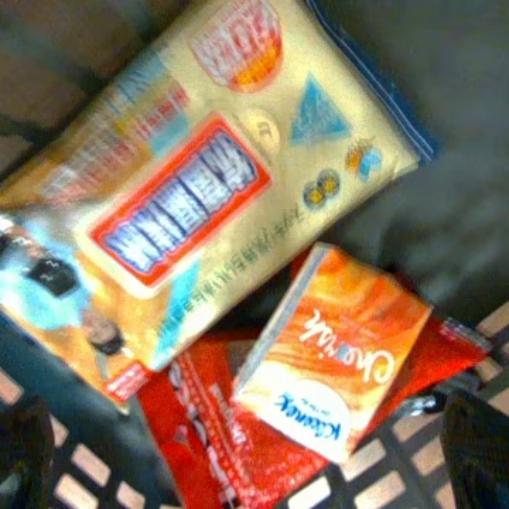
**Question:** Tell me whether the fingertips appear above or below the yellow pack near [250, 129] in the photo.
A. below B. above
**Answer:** A

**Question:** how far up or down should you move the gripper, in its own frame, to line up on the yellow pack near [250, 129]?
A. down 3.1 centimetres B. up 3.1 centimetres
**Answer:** B

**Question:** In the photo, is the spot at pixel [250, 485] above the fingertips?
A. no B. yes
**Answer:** A

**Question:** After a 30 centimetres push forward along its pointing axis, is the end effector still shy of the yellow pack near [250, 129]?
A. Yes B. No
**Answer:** B

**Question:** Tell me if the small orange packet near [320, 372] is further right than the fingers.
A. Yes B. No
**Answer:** A

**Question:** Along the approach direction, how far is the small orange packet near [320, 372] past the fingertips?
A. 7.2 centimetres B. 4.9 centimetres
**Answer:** A

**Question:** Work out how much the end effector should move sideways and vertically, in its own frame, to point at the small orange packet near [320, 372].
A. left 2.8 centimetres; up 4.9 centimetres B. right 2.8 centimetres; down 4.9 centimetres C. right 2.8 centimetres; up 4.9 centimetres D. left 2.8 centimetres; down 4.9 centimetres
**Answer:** B

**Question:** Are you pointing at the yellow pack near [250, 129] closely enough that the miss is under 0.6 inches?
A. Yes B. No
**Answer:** B

